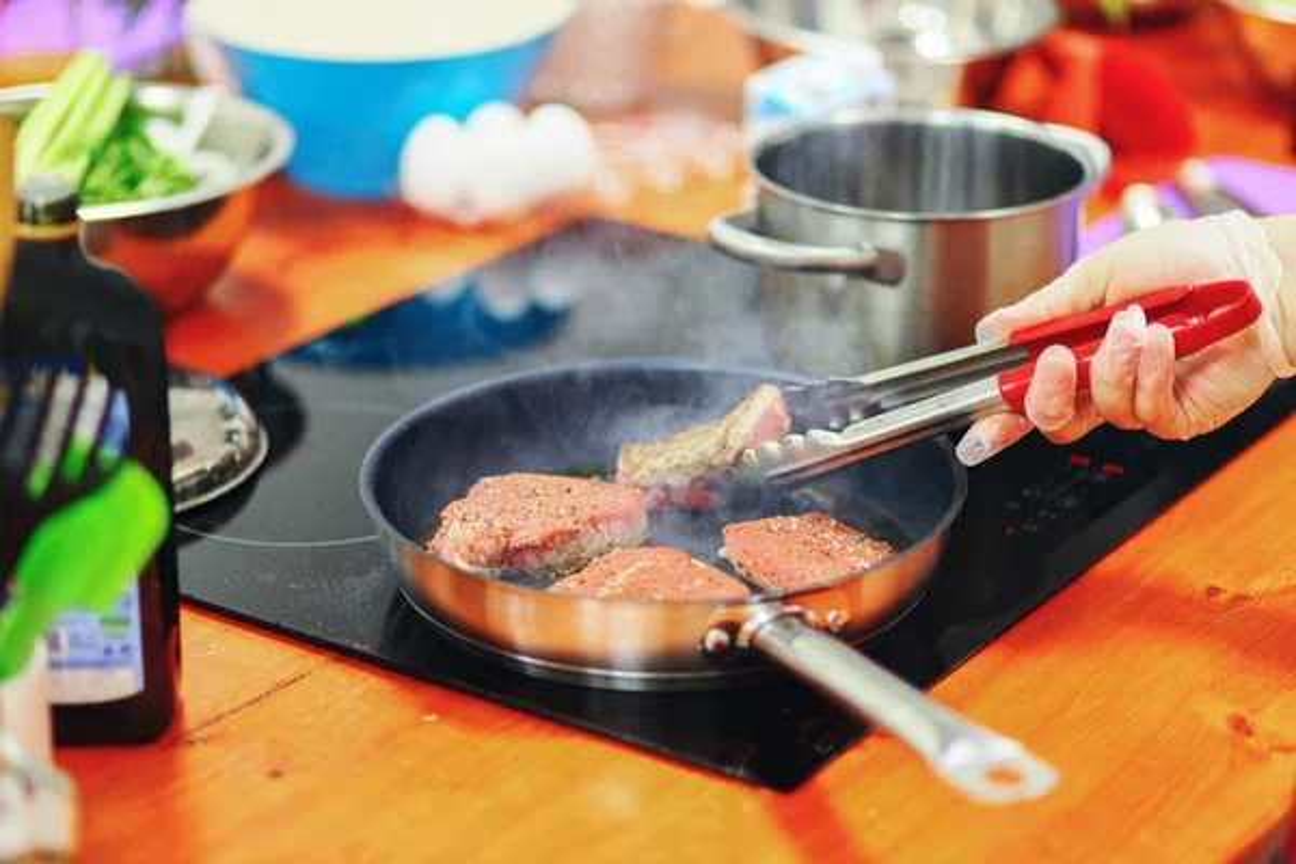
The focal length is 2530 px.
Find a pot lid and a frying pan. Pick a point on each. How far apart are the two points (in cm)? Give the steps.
Pot lid: at (210, 439), depth: about 138.0 cm
Frying pan: at (685, 631), depth: about 114.3 cm
Gap across the image: about 27.0 cm
Depth gap = 138.0 - 114.3 = 23.7 cm
Distance = sqrt(gap across the image^2 + depth gap^2) = sqrt(27.0^2 + 23.7^2) = 35.9 cm
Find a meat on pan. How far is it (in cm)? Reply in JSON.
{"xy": [538, 523], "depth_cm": 125.6}
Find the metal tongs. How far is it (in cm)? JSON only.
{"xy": [973, 383], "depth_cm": 127.6}
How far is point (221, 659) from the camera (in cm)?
121.3
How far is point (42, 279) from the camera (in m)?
1.079
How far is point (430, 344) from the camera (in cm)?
156.8
